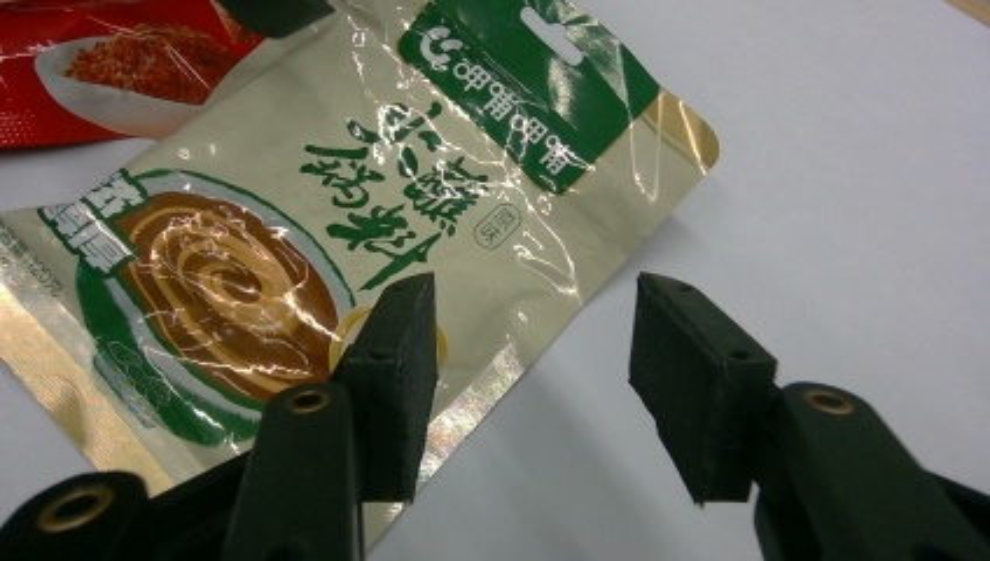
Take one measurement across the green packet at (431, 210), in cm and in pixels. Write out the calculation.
Real span ≈ 17.6 cm
Opposite edges: (73, 435), (647, 76)
Span in pixels = √((647 − 73)² + (435 − 76)²) = 677 px
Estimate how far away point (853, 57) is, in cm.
24.4
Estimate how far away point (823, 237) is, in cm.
18.2
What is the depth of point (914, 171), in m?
0.208
